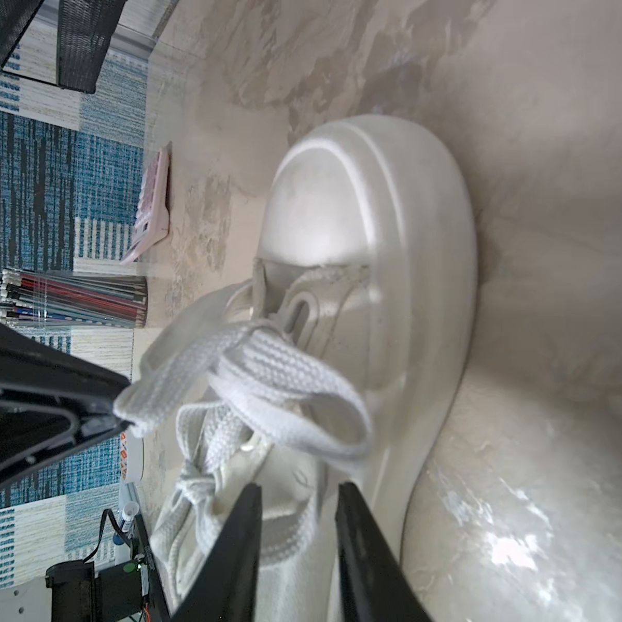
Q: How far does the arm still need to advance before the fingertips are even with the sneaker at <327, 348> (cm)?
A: 2.9 centimeters
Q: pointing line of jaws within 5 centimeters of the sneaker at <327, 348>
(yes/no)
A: yes
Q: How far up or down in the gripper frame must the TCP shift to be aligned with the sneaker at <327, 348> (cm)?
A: up by 2.9 centimeters
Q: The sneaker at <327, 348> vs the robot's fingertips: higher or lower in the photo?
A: higher
